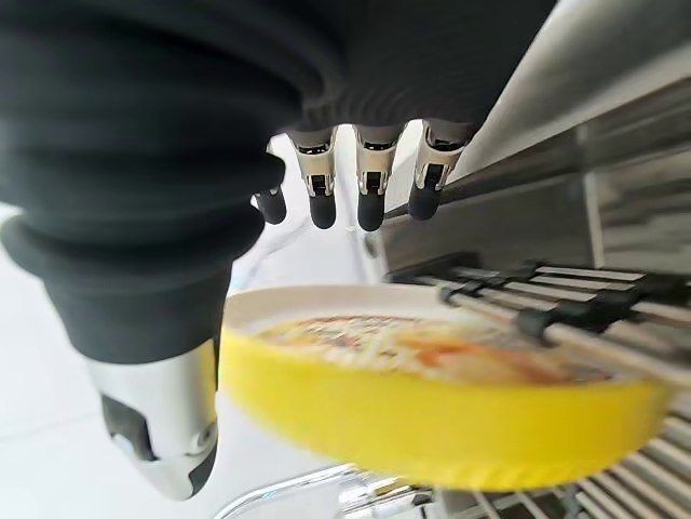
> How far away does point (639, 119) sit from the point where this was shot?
164 mm
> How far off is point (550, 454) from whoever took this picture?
108 mm
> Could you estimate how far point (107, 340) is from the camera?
68 mm
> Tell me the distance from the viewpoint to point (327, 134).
115 mm
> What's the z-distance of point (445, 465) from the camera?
116 mm
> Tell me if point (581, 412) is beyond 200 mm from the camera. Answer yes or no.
No
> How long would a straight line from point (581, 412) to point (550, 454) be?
17 mm
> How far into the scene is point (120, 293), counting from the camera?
61 mm
